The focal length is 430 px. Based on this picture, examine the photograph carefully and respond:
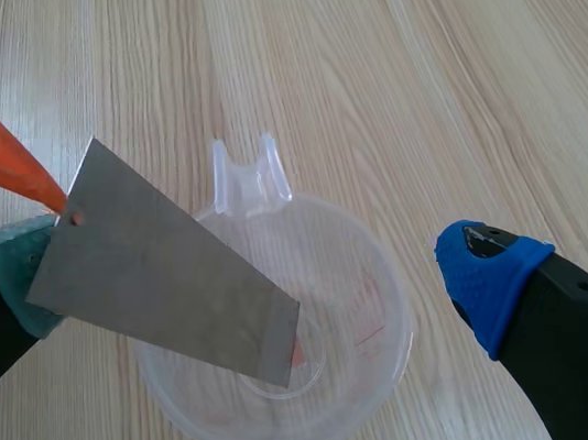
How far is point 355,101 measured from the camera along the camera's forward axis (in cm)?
30.0

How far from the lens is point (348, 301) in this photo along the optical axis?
24.2 cm

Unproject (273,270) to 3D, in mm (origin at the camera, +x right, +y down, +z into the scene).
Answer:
(-12, 29, 250)

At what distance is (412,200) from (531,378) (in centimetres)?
19.1

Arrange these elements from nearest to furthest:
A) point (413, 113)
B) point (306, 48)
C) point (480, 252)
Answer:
point (480, 252) → point (413, 113) → point (306, 48)

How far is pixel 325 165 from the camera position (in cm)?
27.8

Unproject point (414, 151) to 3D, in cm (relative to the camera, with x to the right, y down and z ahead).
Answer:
(8.0, -4.5, 28.3)

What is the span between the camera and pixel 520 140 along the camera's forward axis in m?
0.286

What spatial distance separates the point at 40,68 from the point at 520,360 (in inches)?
13.47

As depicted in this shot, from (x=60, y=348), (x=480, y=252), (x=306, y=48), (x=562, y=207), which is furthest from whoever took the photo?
(x=306, y=48)

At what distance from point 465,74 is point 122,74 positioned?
0.805ft

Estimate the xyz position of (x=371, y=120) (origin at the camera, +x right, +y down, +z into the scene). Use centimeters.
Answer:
(5.3, -6.8, 29.3)

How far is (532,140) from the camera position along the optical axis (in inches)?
11.27

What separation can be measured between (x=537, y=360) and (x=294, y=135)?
227mm

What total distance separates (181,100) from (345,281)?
0.166 metres

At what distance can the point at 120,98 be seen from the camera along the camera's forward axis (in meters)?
0.297

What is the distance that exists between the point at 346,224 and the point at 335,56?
136 mm

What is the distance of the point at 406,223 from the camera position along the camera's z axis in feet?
0.857

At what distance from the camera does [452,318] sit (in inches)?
9.33

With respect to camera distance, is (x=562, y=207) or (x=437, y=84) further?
(x=437, y=84)

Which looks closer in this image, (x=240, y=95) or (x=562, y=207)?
(x=562, y=207)

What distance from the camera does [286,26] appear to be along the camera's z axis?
0.329m
